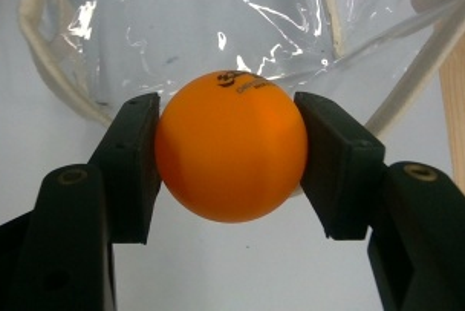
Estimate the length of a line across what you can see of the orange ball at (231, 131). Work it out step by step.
Actual span ≈ 4.4 cm
Edges: (231, 71), (231, 222)
Span in pixels = 222 − 71 = 151 px
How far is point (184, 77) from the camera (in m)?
0.318
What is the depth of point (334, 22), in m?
0.312
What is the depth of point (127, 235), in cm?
8.2
